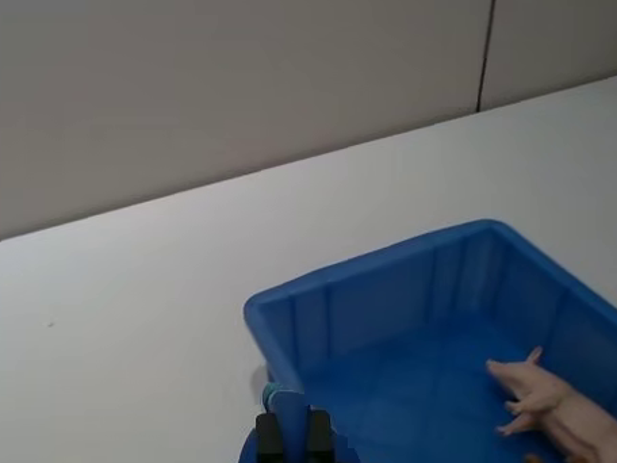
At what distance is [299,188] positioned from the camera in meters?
0.52

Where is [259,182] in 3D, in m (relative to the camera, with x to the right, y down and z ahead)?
(-0.050, -0.049, 0.535)

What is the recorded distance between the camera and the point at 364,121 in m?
0.58

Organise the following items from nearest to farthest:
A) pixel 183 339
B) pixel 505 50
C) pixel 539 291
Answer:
pixel 539 291
pixel 183 339
pixel 505 50

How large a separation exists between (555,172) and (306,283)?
0.34 meters

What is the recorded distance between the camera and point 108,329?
37.6cm

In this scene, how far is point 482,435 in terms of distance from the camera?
301mm

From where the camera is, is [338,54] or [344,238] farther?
[338,54]

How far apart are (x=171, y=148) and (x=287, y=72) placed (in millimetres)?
134

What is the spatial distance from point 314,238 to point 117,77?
0.720 feet

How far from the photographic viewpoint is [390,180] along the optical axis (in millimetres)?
528

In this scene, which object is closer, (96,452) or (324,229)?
(96,452)

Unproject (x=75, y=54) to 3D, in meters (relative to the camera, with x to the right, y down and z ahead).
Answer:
(-0.192, -0.145, 0.426)

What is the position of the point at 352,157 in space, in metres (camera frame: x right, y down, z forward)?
(0.045, -0.077, 0.565)

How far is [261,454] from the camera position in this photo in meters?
0.15

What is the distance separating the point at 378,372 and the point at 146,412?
146mm

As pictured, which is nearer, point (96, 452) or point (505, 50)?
point (96, 452)

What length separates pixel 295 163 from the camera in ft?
1.84

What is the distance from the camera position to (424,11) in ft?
1.79

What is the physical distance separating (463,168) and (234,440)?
356mm

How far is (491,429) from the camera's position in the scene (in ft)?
1.00

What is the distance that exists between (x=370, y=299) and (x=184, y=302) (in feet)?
0.49

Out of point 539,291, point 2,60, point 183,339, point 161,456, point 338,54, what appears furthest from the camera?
point 338,54
